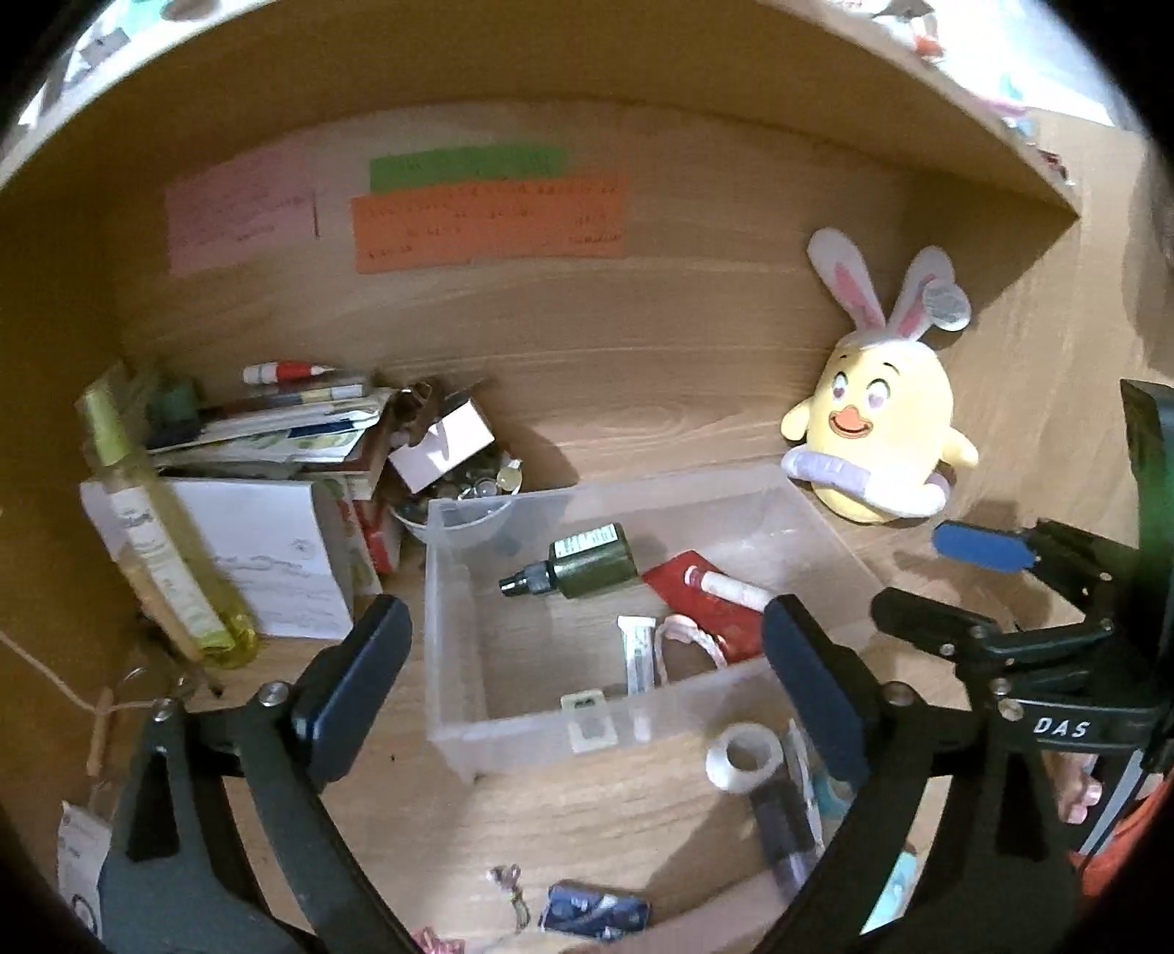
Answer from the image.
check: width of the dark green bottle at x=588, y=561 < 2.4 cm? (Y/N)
N
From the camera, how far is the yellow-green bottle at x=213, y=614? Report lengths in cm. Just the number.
21.3
